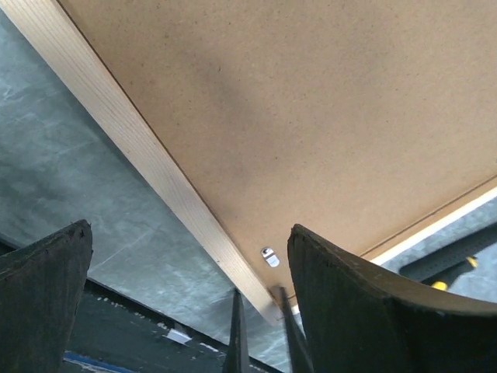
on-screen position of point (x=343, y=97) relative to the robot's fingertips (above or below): Above.
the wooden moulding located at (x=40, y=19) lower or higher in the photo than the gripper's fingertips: Higher.
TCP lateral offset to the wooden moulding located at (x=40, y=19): Left 5.5 cm.
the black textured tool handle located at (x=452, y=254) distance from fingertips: 32.6 cm.
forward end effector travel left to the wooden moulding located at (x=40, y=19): 4.5 cm.
